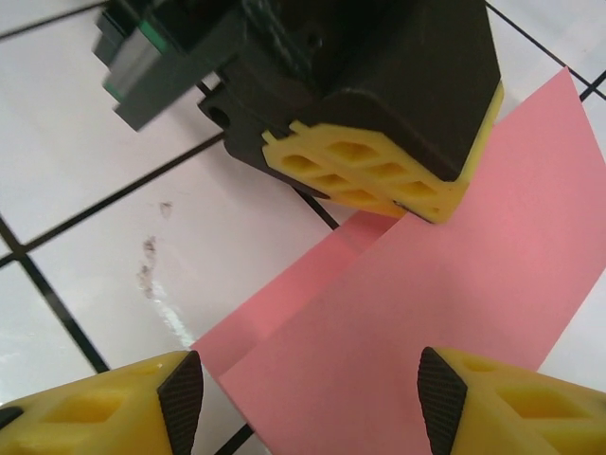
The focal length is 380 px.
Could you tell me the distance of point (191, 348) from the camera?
0.132 m

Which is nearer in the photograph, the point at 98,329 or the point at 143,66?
the point at 143,66

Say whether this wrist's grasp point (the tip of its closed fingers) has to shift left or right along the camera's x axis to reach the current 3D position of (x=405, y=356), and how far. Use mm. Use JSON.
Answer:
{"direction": "right", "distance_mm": 29}

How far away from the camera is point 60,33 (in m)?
0.176

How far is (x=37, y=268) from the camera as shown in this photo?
0.133 m

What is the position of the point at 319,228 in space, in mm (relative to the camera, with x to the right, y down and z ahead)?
(7, -1, 159)

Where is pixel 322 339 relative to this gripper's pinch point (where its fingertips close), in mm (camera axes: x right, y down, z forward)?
(3, -6, 7)

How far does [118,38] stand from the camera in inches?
3.13

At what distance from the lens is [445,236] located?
0.120m

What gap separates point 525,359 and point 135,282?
5.82 inches

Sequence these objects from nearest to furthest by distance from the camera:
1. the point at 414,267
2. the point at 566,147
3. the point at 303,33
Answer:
the point at 303,33
the point at 414,267
the point at 566,147

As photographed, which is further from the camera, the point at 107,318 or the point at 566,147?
the point at 566,147

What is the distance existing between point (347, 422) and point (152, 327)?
74mm

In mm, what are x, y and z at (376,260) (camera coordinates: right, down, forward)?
(21, 8, 108)

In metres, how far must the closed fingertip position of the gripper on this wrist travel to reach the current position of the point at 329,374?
0.010

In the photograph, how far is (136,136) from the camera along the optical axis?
161 mm

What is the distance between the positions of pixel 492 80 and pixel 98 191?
14.2 cm

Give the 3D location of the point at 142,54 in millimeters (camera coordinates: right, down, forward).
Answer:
(-33, -37, 77)

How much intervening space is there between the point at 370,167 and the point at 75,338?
11.3 centimetres

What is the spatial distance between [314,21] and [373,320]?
77 mm

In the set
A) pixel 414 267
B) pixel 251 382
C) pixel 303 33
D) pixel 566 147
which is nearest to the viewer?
pixel 303 33

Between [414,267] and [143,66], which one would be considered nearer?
[143,66]

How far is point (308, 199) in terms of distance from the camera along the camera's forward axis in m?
0.164

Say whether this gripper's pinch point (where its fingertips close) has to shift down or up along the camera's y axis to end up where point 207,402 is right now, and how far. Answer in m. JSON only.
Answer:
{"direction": "down", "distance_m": 0.023}

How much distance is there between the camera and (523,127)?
146mm

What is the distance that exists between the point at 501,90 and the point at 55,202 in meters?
0.156

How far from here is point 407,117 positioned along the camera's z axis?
69 millimetres
